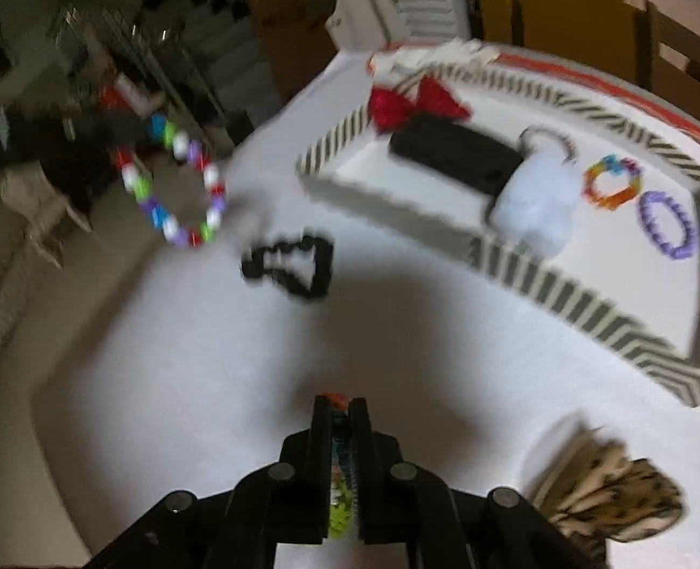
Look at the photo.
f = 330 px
1. How far from the camera would you say pixel column 261, row 248 is? [mm]
246
2. Compute the depth of pixel column 267, row 423 in camera coordinates. [mm]
176
3. Give me the depth of pixel column 337, row 389. [mm]
177
4. I need to know: is pixel column 247, row 264 over 130 mm from the camera?
Yes
5. depth from camera for pixel column 499, row 381
[mm]
157
6. Would pixel column 116, row 398 be more than 100 mm from the camera in this shot?
Yes
